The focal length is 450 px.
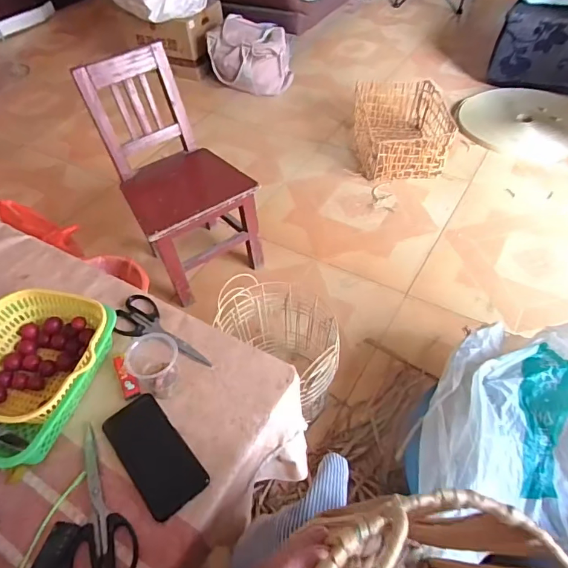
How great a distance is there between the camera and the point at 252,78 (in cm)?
201.9

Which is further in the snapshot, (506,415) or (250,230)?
(250,230)

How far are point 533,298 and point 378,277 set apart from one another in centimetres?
41.3

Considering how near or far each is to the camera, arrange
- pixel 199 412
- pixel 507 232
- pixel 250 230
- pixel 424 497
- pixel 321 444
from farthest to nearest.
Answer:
pixel 507 232 > pixel 250 230 > pixel 321 444 > pixel 199 412 > pixel 424 497

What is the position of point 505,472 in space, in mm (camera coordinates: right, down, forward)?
(379, 323, 768)

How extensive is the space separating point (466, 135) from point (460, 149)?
13.2 cm

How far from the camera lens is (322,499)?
0.517m

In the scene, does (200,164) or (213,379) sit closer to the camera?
(213,379)

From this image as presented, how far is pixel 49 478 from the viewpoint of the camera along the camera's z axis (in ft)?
1.887

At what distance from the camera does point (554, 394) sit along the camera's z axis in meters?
0.826

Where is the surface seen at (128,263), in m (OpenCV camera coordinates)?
(-0.388, -0.052, 1.121)

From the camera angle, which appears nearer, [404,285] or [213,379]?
[213,379]

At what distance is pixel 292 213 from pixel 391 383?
2.313 ft

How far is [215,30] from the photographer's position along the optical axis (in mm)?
2042

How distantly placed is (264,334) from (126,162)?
1.996ft

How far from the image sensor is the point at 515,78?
2203 mm

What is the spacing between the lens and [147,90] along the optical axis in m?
1.165

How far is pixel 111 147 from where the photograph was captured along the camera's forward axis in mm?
1201

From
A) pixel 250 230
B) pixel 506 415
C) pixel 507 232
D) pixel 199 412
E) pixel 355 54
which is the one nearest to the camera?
pixel 199 412

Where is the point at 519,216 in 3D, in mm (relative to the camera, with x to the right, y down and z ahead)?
(773, -223, 1472)

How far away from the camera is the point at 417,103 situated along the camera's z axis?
1731 mm

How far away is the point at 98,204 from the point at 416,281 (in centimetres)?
110.6

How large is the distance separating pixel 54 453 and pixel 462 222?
1326mm
